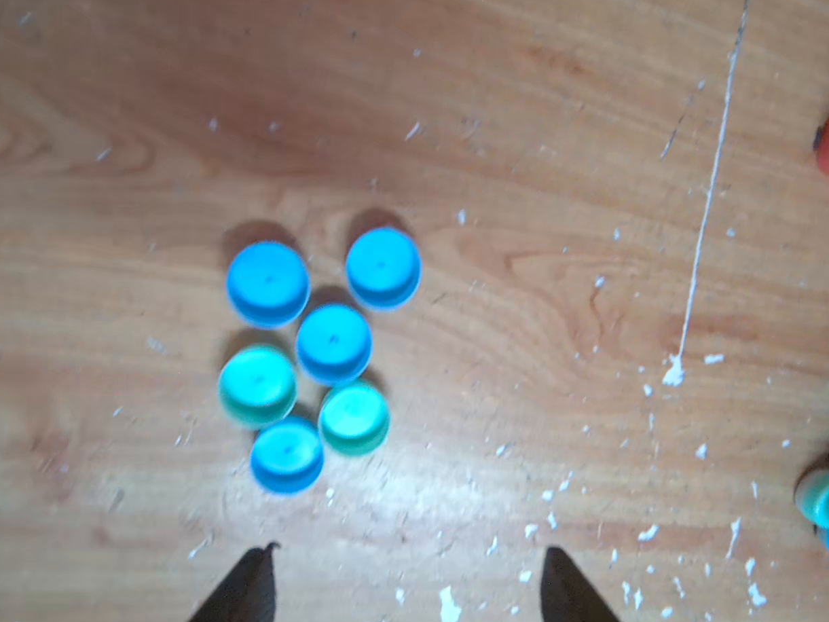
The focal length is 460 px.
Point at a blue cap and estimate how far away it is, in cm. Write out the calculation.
Location: (266, 276)
Edge pixels: (229, 298), (306, 272)
Apparent size = sqrt((306 - 229)^2 + (298 - 272)^2) = 81 px
Real size: about 2.7 cm
Depth = focal length * real size / apparent size = 460 * 2.7 / 81 = 15.3 cm
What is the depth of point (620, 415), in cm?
20.1
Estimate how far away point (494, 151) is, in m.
0.164
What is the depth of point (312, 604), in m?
0.188
